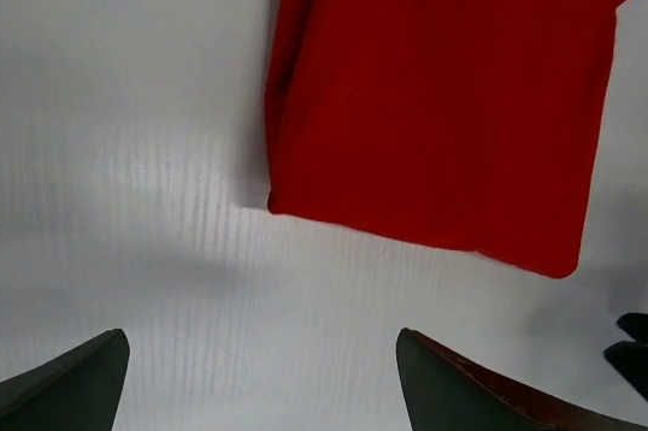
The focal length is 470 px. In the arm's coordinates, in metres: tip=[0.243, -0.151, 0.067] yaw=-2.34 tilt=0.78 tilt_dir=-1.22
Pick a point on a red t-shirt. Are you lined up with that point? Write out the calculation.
Red t-shirt: pixel (433, 116)
Spot straight below the gripper: (208, 302)
Offset right in the picture ~ 0.095 m
Offset up in the picture ~ 0.078 m
Picture right, in the arm's axes = (cos(yaw), sin(yaw)) = (cos(-2.34), sin(-2.34)) = (-0.696, -0.718)
Picture up, in the arm's axes = (-sin(yaw), cos(yaw)) = (0.718, -0.696)
Move = offset right * picture right + offset up * picture up = 0.095 * (-0.696, -0.718) + 0.078 * (0.718, -0.696) = (-0.010, -0.122) m
Target = tip + move = (0.243, -0.151) + (-0.010, -0.122) = (0.233, -0.273) m
Distance to move = sqrt((-0.010)**2 + (-0.122)**2) = 0.122 m
Lined up (within 0.02 m)? 0.122 >= 0.02, so no
